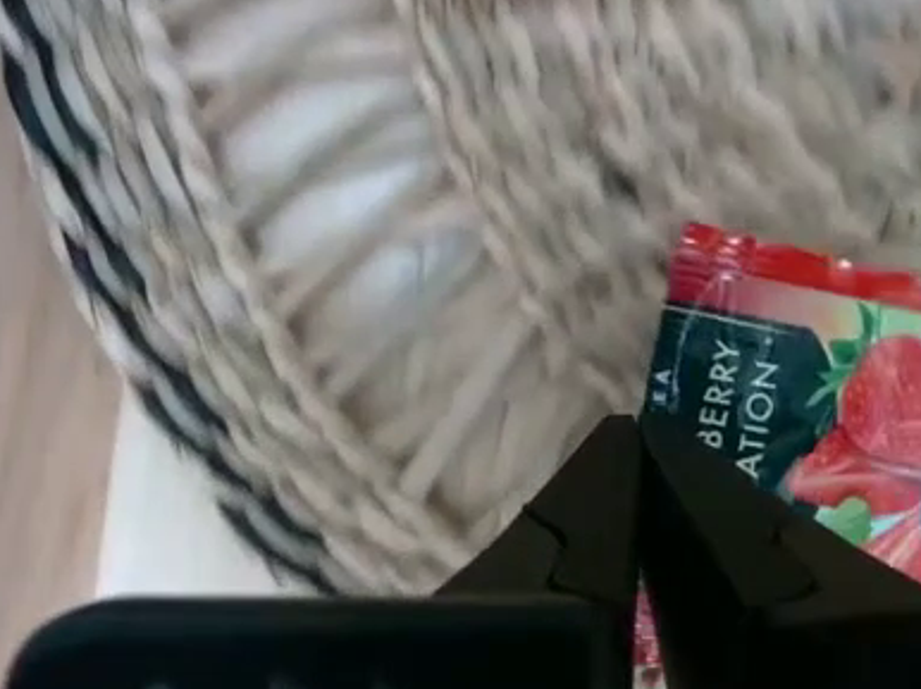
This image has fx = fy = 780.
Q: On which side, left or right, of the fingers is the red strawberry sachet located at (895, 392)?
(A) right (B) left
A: (A)
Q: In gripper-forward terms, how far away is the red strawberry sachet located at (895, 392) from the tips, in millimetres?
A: 8 millimetres.
